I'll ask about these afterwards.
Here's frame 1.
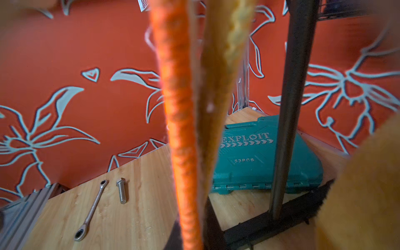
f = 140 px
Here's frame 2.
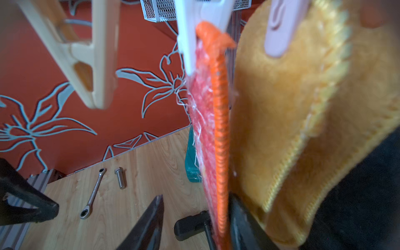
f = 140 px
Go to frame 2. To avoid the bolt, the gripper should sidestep right.
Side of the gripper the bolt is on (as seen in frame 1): left
